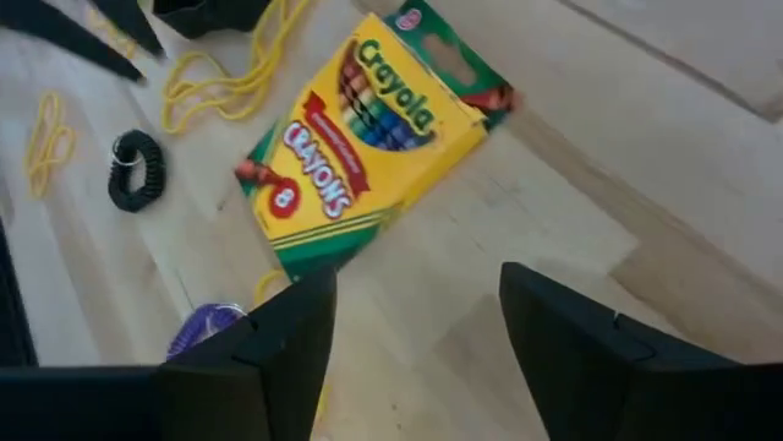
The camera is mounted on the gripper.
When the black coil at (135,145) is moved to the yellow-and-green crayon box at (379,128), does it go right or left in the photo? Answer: right
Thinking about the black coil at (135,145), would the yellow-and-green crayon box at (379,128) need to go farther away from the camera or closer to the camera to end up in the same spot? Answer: farther
